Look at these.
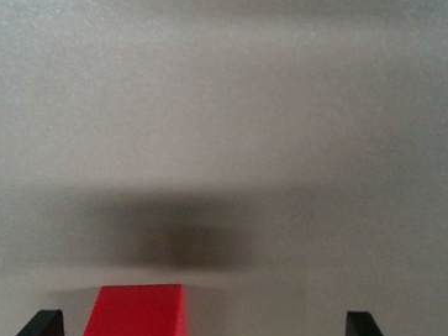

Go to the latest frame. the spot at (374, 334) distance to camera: 13.2 cm
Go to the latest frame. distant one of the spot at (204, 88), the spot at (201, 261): the spot at (201, 261)
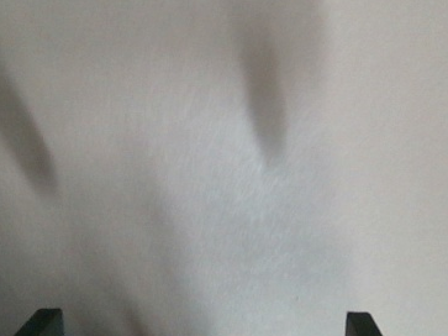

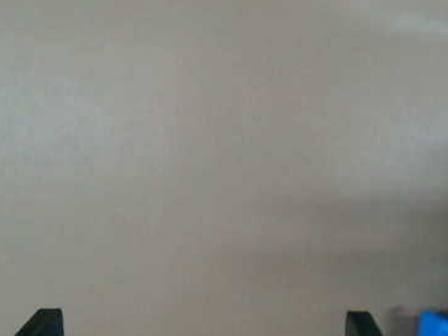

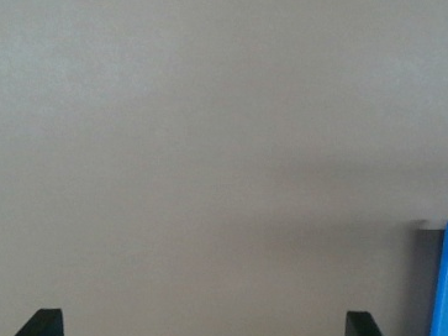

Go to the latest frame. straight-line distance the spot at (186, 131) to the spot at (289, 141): 13.5 cm
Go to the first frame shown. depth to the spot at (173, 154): 17.9 cm
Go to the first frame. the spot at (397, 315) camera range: 20.5 cm
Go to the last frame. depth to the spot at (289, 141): 62.9 cm
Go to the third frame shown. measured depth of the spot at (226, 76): 67.0 cm
